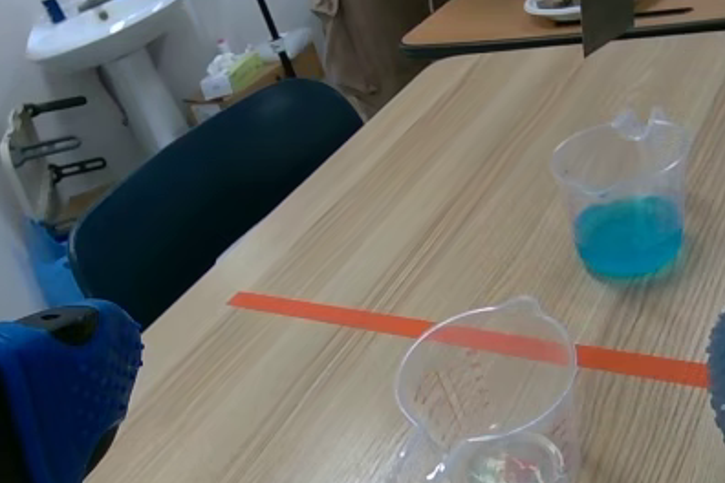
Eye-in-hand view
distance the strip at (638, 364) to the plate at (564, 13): 64.3cm
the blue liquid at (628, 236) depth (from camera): 49.3cm
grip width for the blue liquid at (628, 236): 7.1cm
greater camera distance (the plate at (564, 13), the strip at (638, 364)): the plate
